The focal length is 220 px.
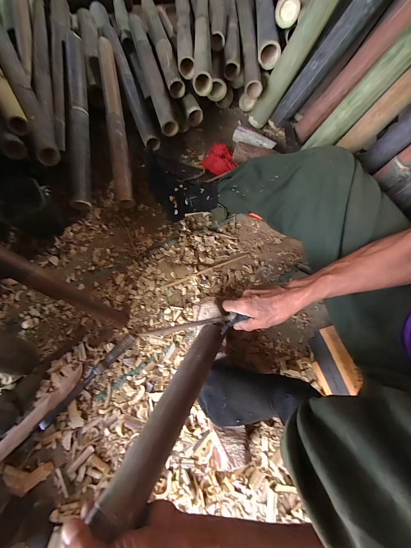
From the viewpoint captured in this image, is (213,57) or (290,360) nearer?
(290,360)

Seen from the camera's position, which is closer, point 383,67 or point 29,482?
point 29,482

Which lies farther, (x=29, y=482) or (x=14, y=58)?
(x=14, y=58)

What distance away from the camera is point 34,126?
56.1 cm

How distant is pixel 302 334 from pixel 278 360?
0.303ft

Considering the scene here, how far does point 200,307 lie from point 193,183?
0.440 m

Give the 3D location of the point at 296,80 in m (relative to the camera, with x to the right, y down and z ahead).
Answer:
(0.297, -0.631, 0.714)

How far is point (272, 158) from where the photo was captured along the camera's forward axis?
0.521 meters

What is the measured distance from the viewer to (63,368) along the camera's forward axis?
1.664 ft

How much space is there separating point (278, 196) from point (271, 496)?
2.042 feet

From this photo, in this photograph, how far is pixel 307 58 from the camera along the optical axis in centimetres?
67.3

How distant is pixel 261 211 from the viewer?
55.2cm

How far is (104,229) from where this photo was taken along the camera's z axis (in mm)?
662

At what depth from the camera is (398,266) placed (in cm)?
34.0

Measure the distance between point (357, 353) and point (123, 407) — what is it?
476mm

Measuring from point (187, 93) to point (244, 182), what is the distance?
1.498 ft

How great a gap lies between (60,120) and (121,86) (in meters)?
0.235

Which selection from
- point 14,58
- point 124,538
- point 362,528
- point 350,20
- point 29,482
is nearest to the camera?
point 362,528

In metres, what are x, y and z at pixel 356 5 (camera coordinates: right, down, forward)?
(0.387, -0.691, 0.561)

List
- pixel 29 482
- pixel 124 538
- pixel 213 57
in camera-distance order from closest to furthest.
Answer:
pixel 124 538 < pixel 29 482 < pixel 213 57

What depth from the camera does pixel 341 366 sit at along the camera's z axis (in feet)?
1.470

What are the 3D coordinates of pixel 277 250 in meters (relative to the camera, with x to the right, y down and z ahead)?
(0.212, -0.070, 0.654)

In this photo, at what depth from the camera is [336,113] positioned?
2.068ft
